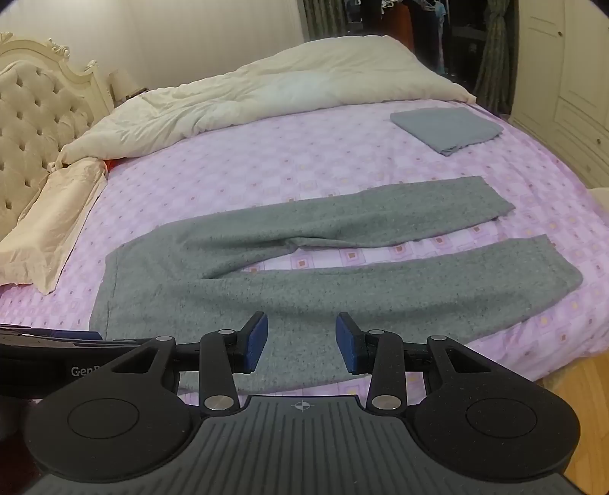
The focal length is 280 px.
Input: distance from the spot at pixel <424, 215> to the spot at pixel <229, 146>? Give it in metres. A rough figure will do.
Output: 0.61 m.
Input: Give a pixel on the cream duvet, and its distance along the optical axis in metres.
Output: <286, 88>, 0.92 m
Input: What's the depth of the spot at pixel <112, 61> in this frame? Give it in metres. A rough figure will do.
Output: 1.55 m.
